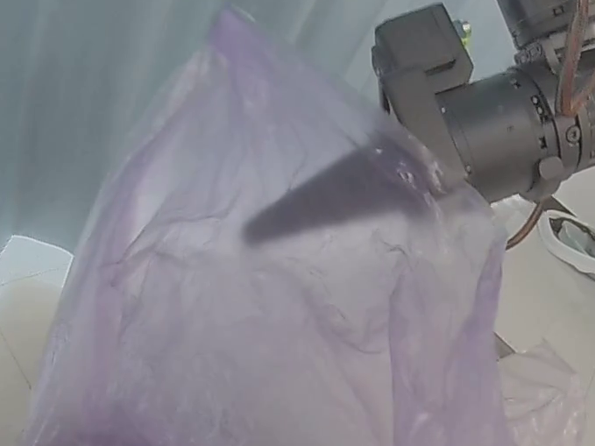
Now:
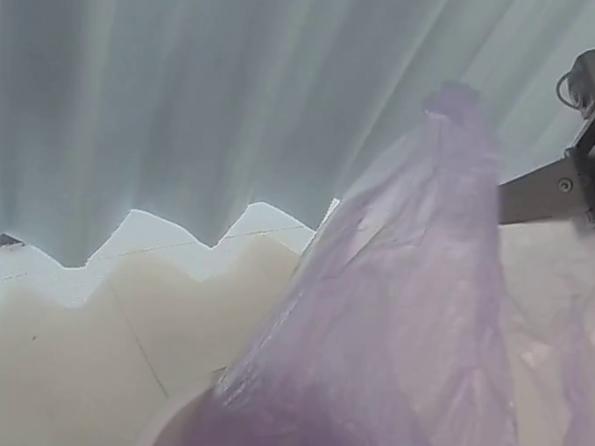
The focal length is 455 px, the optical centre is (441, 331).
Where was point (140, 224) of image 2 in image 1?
[22, 250]
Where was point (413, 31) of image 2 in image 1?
[286, 25]
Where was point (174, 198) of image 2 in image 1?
[52, 220]
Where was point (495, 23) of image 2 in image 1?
[377, 11]
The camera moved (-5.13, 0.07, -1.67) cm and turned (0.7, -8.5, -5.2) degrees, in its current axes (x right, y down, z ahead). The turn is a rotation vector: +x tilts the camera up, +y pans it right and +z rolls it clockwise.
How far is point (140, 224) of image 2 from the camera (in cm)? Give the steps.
In image 1: (22, 250)
Lens distortion: too large to triangulate
Estimated depth ≈ 62.2 cm
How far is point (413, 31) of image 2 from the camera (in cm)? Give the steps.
In image 1: (286, 25)
Lens distortion: too large to triangulate
Estimated depth ≈ 57.1 cm
